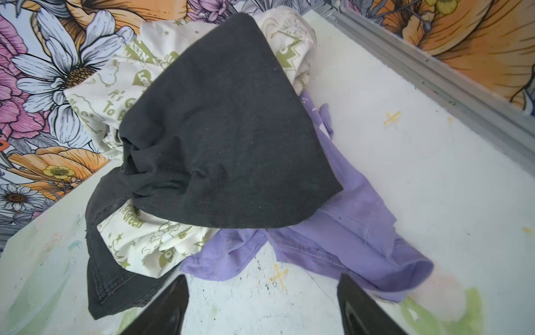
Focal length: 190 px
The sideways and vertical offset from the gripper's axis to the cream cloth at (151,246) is 4.7 inches to the left and 2.6 inches down.
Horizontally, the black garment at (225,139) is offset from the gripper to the left.
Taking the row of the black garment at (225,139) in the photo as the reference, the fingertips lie below it.
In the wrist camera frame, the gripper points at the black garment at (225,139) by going up.
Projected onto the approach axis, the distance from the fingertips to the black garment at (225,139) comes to 5.9 inches.
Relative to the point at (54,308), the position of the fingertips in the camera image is higher.
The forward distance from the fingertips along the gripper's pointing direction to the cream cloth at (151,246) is 3.5 inches.
